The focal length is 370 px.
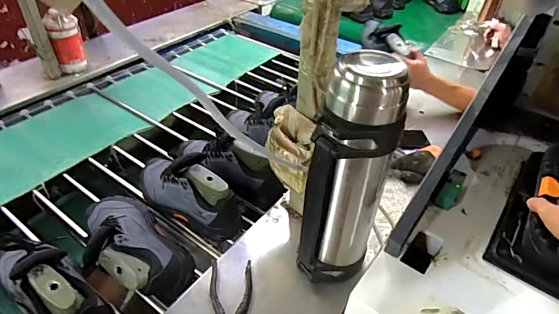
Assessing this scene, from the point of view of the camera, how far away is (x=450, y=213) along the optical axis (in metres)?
0.64

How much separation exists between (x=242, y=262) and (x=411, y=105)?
2.536ft

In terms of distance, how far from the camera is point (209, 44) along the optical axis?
1667 millimetres

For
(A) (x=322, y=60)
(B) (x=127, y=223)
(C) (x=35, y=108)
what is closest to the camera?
(A) (x=322, y=60)

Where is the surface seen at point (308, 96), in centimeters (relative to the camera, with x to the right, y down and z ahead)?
(4.8, -10.1, 62.9)

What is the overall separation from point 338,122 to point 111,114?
0.90m

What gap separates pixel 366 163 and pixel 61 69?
1153 millimetres

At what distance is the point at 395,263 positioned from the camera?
0.55 meters

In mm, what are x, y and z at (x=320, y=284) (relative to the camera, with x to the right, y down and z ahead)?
(77, 237, 696)

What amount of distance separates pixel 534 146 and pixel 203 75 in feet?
3.47

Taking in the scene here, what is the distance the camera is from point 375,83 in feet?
1.51

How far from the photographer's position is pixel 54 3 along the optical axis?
0.716ft

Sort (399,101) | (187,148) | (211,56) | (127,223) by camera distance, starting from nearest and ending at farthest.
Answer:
(399,101)
(127,223)
(187,148)
(211,56)

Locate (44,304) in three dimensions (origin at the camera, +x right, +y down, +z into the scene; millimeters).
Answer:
(-351, 220, 558)

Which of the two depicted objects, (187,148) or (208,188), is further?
(187,148)

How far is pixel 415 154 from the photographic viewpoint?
918 millimetres

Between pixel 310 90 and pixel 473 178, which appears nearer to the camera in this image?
pixel 310 90

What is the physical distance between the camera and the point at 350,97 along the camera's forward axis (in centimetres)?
47.5

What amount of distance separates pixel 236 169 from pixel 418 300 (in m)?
0.47

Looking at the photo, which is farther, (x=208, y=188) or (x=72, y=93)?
(x=72, y=93)

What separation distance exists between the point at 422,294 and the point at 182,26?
1606mm

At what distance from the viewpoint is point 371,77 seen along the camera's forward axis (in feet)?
1.50

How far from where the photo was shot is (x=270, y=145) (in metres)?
0.68
